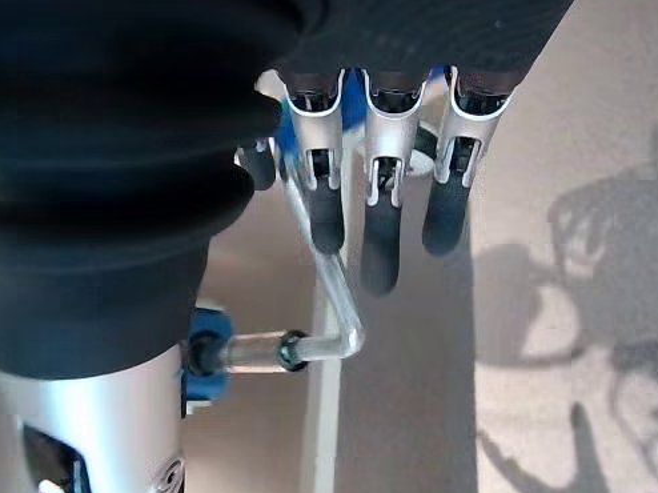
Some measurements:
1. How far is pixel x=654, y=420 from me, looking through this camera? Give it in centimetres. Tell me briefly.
The range from the camera to pixel x=654, y=420 is 38.8 centimetres.
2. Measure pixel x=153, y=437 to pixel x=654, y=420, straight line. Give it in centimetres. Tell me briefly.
Measured in 3D, the distance from pixel x=153, y=437 to pixel x=654, y=420 is 46.3 centimetres.
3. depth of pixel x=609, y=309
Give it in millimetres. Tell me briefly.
Pixel x=609, y=309 is at a depth of 435 millimetres.
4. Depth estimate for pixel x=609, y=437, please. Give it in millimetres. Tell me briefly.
From the lens, pixel x=609, y=437 is about 407 millimetres away.
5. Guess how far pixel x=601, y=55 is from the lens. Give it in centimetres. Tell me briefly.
The z-distance from the camera to pixel x=601, y=55 is 50.2 centimetres.
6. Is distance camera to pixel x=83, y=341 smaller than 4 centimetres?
no
